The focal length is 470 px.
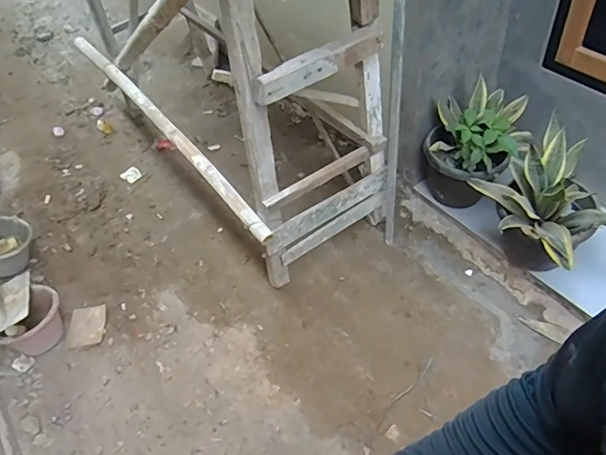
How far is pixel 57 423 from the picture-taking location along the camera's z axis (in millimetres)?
1556

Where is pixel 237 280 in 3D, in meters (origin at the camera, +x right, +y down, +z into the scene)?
(-0.262, 0.211, 1.901)

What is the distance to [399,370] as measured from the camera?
1.552 metres

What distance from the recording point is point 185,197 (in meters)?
2.163

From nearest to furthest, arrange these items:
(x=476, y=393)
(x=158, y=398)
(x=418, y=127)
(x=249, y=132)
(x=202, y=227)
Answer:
(x=249, y=132)
(x=476, y=393)
(x=158, y=398)
(x=418, y=127)
(x=202, y=227)

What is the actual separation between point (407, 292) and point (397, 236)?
0.255m

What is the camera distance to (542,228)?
1.409 metres

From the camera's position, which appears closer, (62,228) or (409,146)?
(409,146)

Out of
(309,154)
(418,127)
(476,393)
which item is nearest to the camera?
(476,393)

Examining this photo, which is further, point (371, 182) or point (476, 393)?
point (371, 182)

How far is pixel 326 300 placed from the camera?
1780 mm

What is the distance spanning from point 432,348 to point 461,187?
23.64 inches

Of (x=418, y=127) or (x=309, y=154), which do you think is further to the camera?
(x=309, y=154)

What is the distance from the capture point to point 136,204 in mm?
2201

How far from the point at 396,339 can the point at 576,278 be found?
704 mm

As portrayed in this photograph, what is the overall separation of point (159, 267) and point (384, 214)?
3.092 feet

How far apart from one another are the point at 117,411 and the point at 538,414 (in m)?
1.467

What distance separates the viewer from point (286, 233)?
1.637m

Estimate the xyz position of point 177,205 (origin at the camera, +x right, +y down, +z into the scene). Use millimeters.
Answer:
(-558, -99, 2133)

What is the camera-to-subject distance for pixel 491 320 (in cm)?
159.1

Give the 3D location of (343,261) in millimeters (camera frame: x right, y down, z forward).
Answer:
(162, 133, 1814)

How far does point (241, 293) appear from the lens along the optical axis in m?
1.859

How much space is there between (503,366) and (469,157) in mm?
717
